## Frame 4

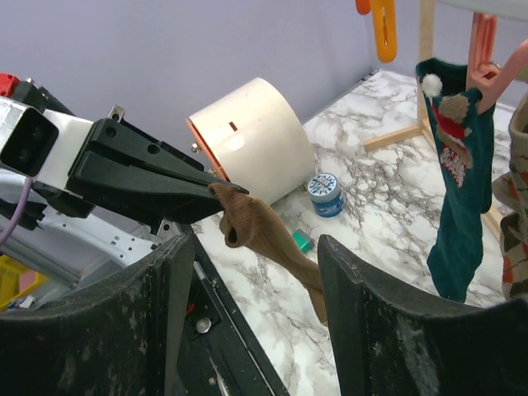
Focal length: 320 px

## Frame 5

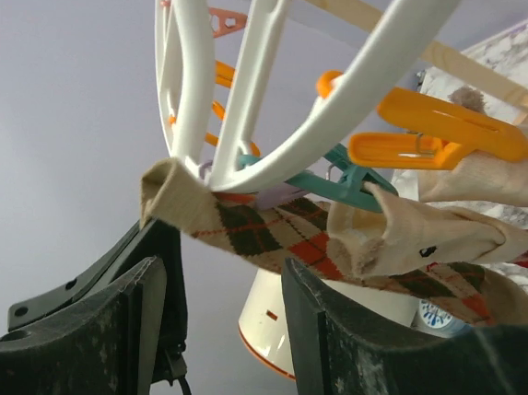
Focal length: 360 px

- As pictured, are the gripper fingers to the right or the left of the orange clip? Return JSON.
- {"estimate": "left"}
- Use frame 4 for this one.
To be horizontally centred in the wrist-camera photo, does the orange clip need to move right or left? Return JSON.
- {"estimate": "left"}
